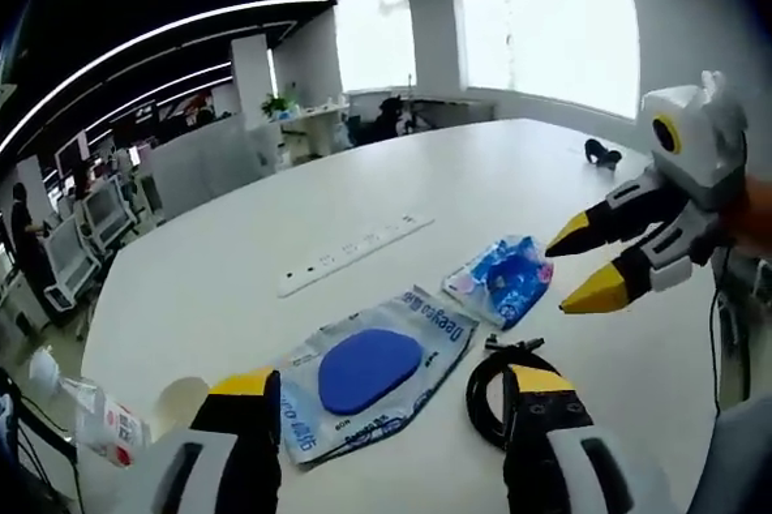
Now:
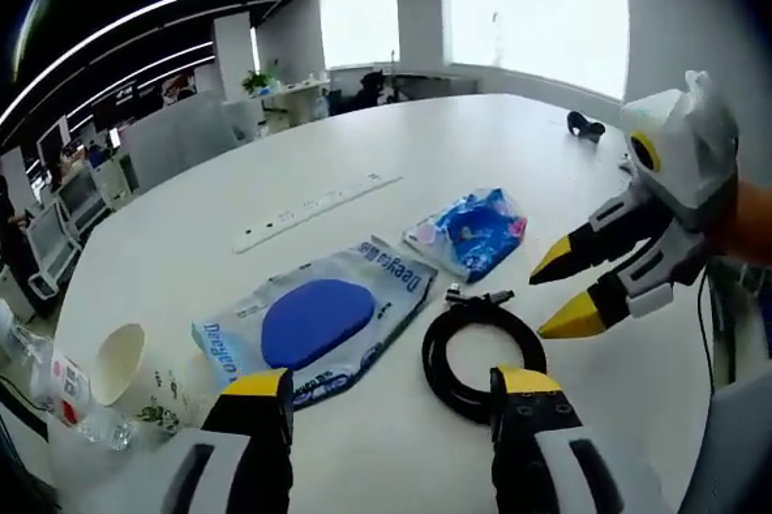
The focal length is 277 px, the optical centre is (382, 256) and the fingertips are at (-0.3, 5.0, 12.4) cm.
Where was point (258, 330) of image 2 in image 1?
[315, 378]
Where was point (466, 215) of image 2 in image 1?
[500, 266]
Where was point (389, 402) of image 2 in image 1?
[435, 440]
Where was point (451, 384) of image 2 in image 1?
[491, 422]
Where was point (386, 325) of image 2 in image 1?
[434, 373]
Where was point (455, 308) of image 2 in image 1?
[494, 355]
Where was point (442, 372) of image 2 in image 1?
[483, 411]
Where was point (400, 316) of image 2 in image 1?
[446, 364]
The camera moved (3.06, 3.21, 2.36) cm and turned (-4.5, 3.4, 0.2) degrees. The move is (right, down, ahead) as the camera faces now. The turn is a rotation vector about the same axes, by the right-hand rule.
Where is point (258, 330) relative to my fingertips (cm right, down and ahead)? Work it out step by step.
Match in image 1: (315, 378)
Lens distortion: too large to triangulate
Depth ≈ 22.5 cm
Right of the camera ≈ -11.1 cm
Down from the camera ≈ 6.7 cm
Offset = (right, down, depth) − fingertips = (-11.1, 6.7, 22.5) − (-0.3, 5.0, 12.4) = (-10.8, 1.7, 10.1) cm
Between the fingers? no
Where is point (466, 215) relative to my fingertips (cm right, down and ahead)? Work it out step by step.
Match in image 1: (500, 266)
Lens distortion: too large to triangulate
Depth ≈ 30.4 cm
Right of the camera ≈ 9.6 cm
Down from the camera ≈ -4.6 cm
Offset = (right, down, depth) − fingertips = (9.6, -4.6, 30.4) − (-0.3, 5.0, 12.4) = (9.9, -9.6, 18.0) cm
Between the fingers? no
